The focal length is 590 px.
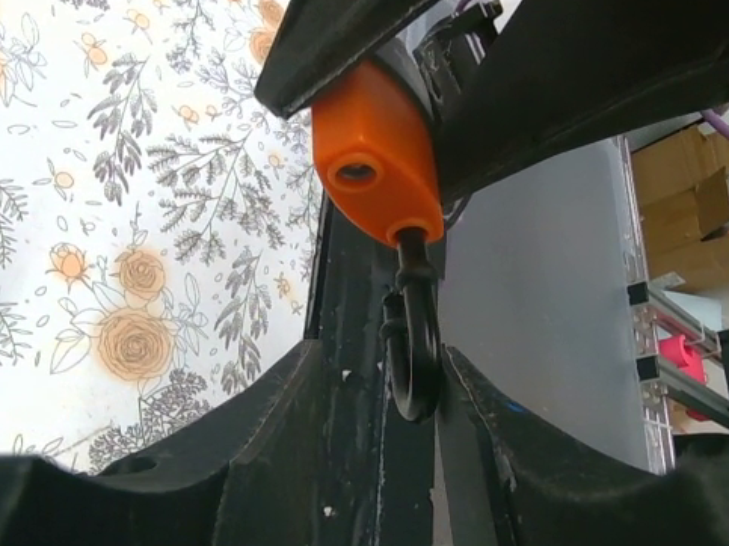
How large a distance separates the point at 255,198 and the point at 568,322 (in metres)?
0.409

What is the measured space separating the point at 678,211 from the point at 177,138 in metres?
2.056

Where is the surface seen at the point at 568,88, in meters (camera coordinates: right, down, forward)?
(0.046, -0.041, 0.132)

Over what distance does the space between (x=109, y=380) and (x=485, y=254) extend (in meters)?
0.382

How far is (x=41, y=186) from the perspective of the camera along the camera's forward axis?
1.043 feet

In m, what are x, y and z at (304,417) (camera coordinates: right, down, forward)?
(-0.010, 0.025, 0.103)

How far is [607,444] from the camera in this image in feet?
2.102

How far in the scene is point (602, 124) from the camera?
5.12 inches

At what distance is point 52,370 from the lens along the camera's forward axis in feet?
0.965

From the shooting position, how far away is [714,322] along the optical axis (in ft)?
6.530

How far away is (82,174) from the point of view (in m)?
0.336

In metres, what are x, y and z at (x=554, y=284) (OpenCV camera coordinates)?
(0.217, 0.013, 0.666)

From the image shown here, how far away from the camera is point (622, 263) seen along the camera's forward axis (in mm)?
819

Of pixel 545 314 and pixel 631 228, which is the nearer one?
pixel 545 314

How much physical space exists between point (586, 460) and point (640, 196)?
236.8 centimetres

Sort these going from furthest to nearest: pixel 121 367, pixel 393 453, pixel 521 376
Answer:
pixel 521 376, pixel 393 453, pixel 121 367

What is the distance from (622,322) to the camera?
0.762m

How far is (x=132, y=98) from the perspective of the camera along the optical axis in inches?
14.63

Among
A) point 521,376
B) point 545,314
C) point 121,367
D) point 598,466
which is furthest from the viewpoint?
point 545,314

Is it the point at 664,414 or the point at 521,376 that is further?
the point at 664,414

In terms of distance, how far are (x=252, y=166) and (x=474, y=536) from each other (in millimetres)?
370

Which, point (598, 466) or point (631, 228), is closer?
point (598, 466)

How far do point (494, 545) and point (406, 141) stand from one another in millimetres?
89
